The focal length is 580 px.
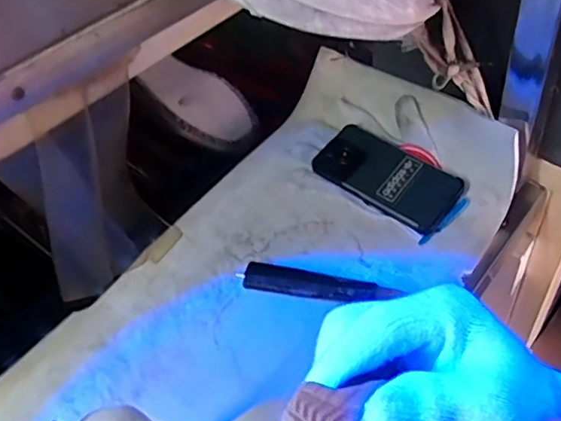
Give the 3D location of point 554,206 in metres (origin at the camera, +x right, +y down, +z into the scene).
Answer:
(0.334, -0.004, 0.662)

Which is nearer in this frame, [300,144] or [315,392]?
[315,392]

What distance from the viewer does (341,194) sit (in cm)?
64.8

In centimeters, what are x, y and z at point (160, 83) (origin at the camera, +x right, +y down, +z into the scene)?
(-14.6, -16.2, 76.7)

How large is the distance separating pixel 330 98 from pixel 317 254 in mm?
219

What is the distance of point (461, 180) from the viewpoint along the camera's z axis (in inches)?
24.44

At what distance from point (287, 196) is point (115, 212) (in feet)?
0.576

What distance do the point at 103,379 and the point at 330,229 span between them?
0.253m

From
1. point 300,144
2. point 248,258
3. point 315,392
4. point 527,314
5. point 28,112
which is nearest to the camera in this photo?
point 315,392

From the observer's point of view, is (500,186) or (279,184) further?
(279,184)

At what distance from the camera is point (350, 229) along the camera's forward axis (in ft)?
2.066

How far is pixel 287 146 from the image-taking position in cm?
71.0

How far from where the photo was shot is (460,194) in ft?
2.020

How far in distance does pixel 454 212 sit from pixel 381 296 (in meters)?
0.131

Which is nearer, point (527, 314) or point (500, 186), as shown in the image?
point (500, 186)

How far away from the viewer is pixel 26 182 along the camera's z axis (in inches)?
20.38

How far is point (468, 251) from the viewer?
58.6 cm

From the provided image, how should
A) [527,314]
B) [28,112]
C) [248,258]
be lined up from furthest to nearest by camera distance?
1. [527,314]
2. [248,258]
3. [28,112]

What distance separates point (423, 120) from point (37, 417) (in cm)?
47.3

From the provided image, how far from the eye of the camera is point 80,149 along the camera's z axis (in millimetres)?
530

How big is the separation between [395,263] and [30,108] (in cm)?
35.2

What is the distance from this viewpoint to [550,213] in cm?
67.7

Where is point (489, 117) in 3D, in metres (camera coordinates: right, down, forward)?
(0.217, -0.096, 0.569)
